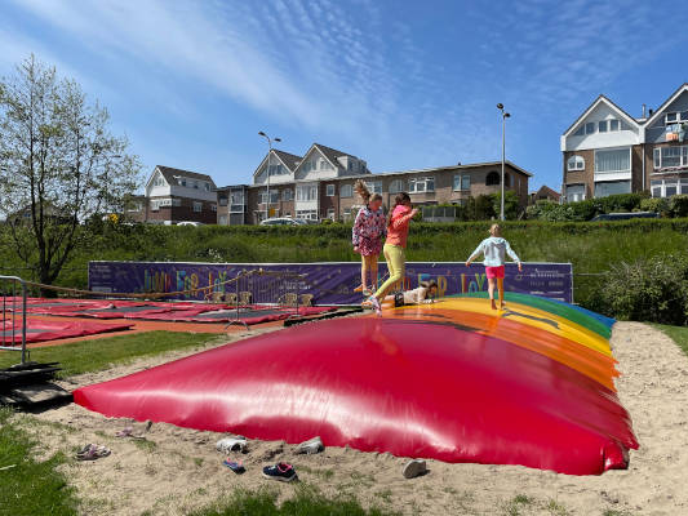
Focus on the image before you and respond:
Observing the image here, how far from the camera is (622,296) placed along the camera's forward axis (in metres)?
14.1

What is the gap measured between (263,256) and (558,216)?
1935cm

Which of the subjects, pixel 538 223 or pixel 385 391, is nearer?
pixel 385 391

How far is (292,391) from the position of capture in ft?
13.7

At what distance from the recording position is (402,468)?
3366 mm

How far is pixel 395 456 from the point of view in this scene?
357 cm

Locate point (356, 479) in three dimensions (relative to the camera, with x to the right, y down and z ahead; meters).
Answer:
(0.09, 1.49, 3.23)

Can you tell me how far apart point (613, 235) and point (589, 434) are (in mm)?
19609

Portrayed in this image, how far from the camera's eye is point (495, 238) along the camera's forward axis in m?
7.74

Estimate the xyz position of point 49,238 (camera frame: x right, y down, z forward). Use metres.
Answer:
(-13.11, -0.89, 21.43)

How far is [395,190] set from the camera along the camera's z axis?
1766 inches

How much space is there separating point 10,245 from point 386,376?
871 inches

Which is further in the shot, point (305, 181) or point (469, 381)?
point (305, 181)

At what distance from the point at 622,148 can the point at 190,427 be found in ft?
142

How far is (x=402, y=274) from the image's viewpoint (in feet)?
22.7

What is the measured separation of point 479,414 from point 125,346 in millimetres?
6971

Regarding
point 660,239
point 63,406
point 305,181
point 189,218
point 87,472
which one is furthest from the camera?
point 189,218

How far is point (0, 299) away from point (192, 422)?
12482 mm

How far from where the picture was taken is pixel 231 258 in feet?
79.8

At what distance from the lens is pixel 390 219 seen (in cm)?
696

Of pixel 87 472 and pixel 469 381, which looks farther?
pixel 469 381

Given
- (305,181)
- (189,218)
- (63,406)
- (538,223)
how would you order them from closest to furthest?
(63,406) → (538,223) → (305,181) → (189,218)

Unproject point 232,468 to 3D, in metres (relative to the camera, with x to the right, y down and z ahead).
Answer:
(-0.78, 1.48, 3.37)
